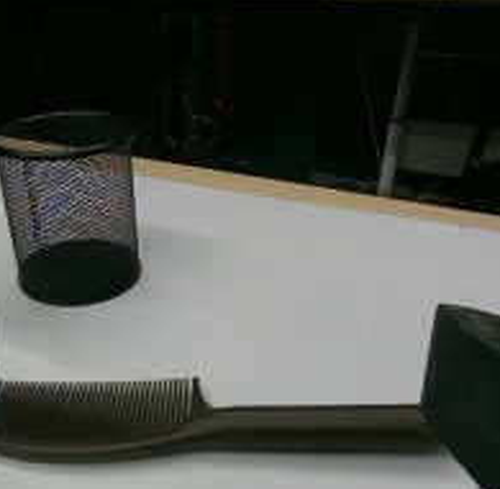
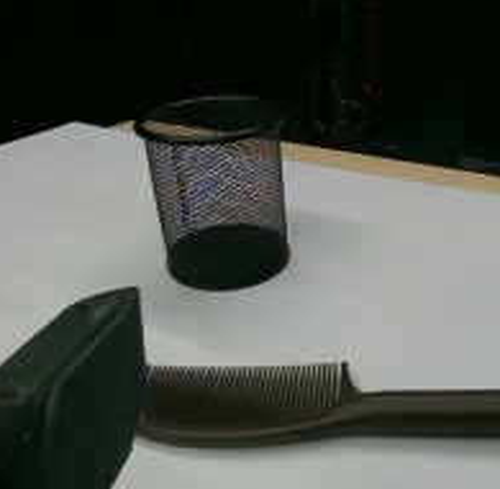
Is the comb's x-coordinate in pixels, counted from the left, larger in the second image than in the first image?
yes

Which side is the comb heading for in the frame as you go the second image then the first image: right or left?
left

